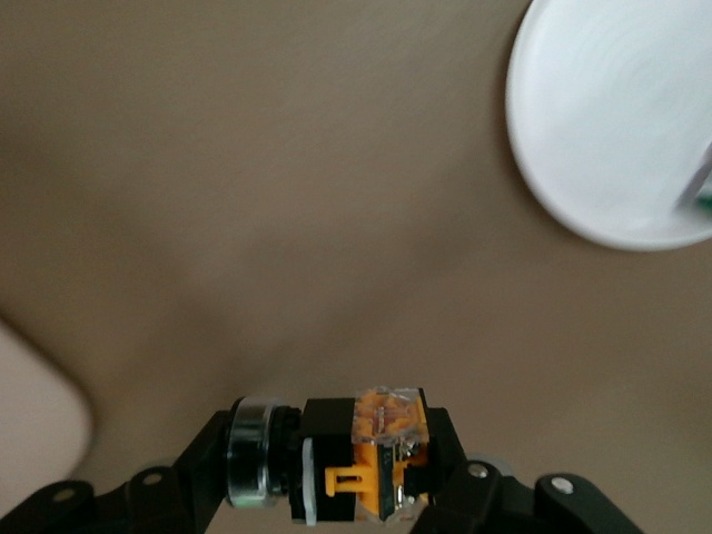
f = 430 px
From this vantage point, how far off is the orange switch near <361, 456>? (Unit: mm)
127 mm.
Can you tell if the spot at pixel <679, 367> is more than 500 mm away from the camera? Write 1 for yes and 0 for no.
0
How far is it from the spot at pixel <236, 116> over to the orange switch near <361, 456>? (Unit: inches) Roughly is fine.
8 in.
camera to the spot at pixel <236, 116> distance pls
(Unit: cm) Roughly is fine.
25 cm.
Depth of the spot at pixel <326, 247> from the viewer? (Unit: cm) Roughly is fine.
27 cm.
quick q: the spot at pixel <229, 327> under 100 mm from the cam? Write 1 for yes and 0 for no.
0
